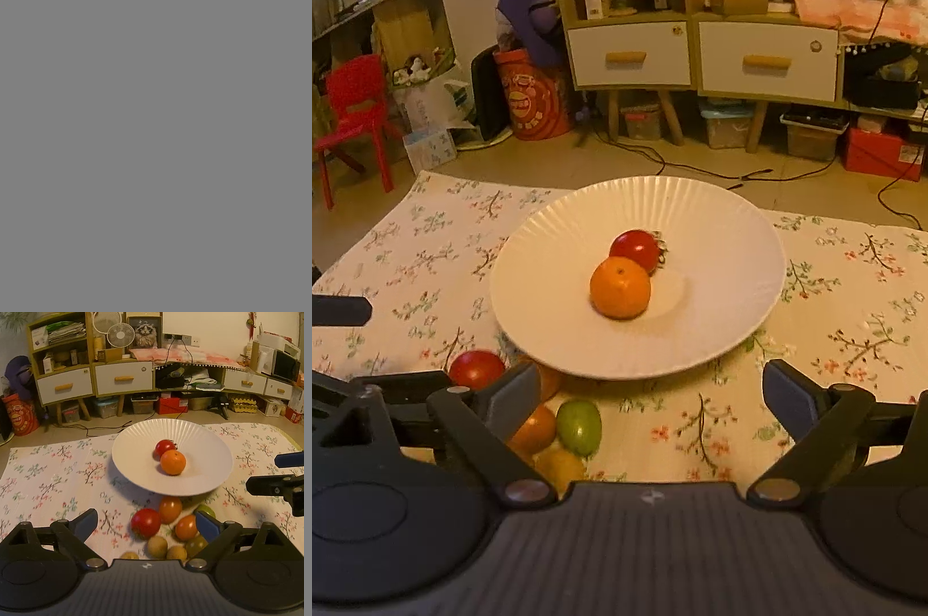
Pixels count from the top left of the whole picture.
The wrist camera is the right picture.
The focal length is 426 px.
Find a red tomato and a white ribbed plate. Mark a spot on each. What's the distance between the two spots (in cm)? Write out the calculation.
Red tomato: at (636, 250), depth ≈ 31.2 cm
White ribbed plate: at (541, 291), depth ≈ 30.3 cm
Offset across the image ≈ 7.6 cm
Depth offset = 31.2 - 30.3 = 0.9 cm
Straight-line distance = √(offset across the image² + depth offset²) = √(7.6² + 0.9²) = 7.7 cm
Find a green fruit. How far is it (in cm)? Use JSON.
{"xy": [579, 426], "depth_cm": 22.1}
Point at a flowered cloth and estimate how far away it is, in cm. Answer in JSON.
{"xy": [911, 314], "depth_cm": 26.8}
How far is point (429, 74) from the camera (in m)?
1.32
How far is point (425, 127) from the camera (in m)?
1.40
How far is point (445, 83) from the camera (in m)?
1.37
